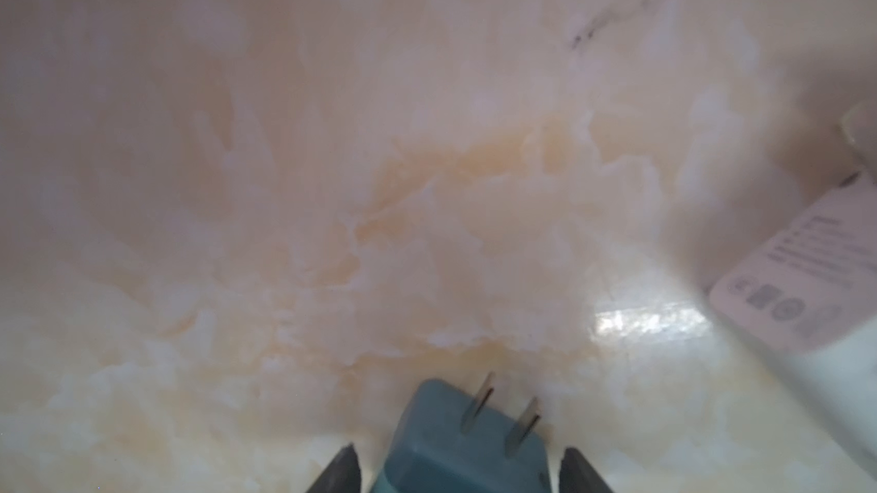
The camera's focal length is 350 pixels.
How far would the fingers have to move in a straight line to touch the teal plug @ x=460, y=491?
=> 1.4 centimetres
